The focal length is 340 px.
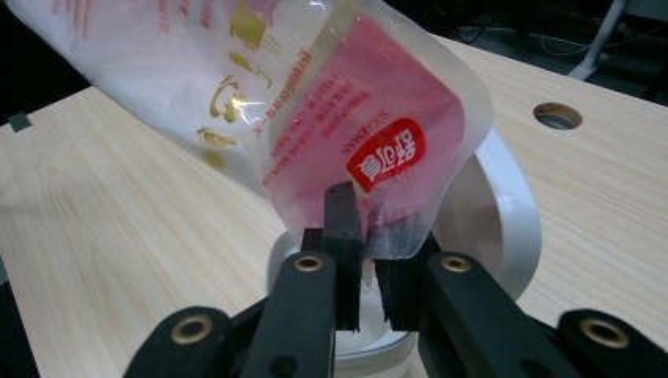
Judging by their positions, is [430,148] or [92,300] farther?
[92,300]

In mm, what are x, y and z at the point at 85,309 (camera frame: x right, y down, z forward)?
(-206, 100, 283)

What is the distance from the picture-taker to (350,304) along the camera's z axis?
7.8cm

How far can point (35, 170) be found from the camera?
1.320 feet

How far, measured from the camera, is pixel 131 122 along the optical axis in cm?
44.7

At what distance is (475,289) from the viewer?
65 mm

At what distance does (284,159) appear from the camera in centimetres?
10.7

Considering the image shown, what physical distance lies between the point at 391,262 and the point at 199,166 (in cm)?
34.3

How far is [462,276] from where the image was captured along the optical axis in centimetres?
6.9

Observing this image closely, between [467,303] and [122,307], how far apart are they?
30.6 centimetres

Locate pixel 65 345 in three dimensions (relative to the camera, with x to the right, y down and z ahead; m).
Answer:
(-0.209, 0.122, 0.265)

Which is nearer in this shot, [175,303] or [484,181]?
[484,181]

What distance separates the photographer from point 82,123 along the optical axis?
17.94 inches

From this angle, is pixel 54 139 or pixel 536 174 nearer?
pixel 536 174

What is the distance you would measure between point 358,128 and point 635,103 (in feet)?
1.498

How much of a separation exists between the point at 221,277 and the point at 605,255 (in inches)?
12.44

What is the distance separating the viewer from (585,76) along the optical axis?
1.361m
